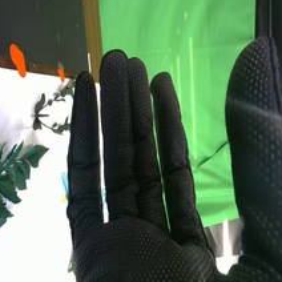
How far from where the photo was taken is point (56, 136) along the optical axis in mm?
244

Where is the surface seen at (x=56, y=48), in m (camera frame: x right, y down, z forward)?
(-0.141, -0.087, 0.250)

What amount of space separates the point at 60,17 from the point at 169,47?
3.834ft

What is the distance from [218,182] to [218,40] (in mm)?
714

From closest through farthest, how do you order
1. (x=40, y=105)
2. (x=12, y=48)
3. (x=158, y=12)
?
1. (x=12, y=48)
2. (x=40, y=105)
3. (x=158, y=12)

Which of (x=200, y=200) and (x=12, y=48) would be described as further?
(x=200, y=200)

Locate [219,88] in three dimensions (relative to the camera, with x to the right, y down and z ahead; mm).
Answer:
(699, -261, 1322)

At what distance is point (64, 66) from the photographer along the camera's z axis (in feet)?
0.882

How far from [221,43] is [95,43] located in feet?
4.024

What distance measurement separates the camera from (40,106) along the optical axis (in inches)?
8.37

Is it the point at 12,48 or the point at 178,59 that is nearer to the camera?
the point at 12,48

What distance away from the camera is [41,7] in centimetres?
22.3

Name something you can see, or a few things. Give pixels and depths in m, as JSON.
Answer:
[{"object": "small-leaved sprig", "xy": [40, 103], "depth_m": 0.213}]

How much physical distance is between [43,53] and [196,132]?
1.312 metres

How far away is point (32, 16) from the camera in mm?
206

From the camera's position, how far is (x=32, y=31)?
0.667 feet

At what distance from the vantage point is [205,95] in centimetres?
133.4

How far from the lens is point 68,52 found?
285mm
